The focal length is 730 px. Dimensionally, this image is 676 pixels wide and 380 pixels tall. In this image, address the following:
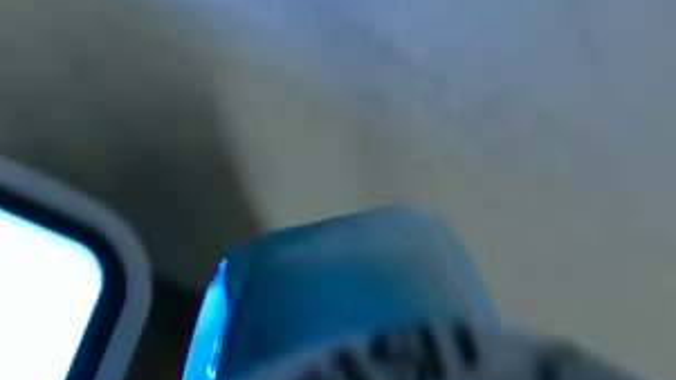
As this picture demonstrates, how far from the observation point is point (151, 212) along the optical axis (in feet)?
0.804

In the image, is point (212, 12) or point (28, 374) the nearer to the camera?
point (28, 374)

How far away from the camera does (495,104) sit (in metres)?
0.191

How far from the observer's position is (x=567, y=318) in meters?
0.263

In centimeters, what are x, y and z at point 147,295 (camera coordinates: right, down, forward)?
(-4.8, 2.7, 18.3)

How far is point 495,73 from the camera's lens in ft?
0.603

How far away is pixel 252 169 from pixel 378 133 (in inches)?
1.65

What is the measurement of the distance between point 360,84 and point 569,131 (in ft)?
0.187

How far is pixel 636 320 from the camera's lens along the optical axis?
0.852 feet

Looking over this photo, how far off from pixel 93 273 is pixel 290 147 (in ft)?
0.218

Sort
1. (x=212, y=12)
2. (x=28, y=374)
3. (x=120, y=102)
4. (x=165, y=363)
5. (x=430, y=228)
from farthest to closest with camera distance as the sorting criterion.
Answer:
(x=165, y=363) → (x=430, y=228) → (x=120, y=102) → (x=212, y=12) → (x=28, y=374)

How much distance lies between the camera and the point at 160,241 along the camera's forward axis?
10.14 inches

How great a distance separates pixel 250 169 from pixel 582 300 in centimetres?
12.5

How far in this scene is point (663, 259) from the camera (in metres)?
0.231

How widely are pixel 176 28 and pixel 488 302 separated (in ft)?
0.472

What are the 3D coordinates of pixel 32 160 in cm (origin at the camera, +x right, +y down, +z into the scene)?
(-9.5, -0.9, 23.1)

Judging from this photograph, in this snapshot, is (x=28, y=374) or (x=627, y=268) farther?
(x=627, y=268)

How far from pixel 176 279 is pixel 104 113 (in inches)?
3.38

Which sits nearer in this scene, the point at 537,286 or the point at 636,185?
the point at 636,185

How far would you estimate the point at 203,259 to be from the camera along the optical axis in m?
0.265

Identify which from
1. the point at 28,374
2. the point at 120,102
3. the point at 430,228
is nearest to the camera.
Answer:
the point at 28,374

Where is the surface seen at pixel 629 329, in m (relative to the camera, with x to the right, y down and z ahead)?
(0.109, 0.052, 0.265)

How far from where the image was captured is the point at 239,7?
0.585 feet
